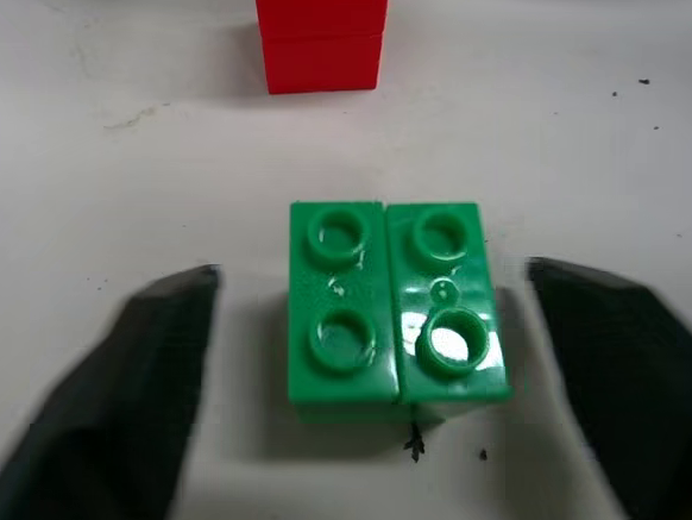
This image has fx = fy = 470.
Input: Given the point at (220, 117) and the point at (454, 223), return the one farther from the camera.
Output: the point at (220, 117)
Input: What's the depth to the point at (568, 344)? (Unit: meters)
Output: 0.087 m
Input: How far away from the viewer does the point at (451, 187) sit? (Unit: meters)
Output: 0.120 m
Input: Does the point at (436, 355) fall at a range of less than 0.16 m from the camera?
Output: yes
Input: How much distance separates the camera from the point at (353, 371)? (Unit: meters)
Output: 0.072 m
